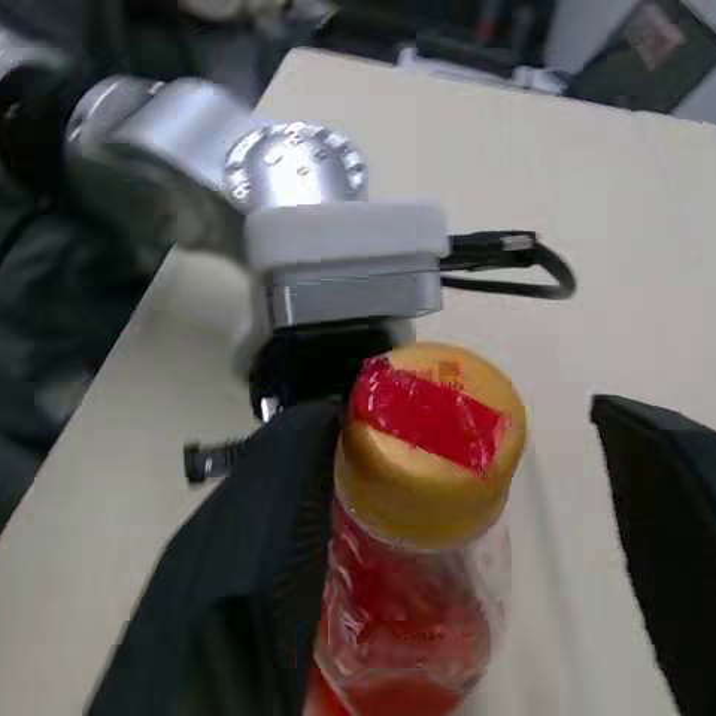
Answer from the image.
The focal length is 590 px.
Planning a pinch grasp: is the yellow-and-red cap narrower than the 2 inches finger gap? Yes or no?
Answer:
Yes
I want to know how far the yellow-and-red cap is from the camera. Reply in plain English.
Answer:
From the viewpoint of this photo, the yellow-and-red cap is 3.8 inches away.
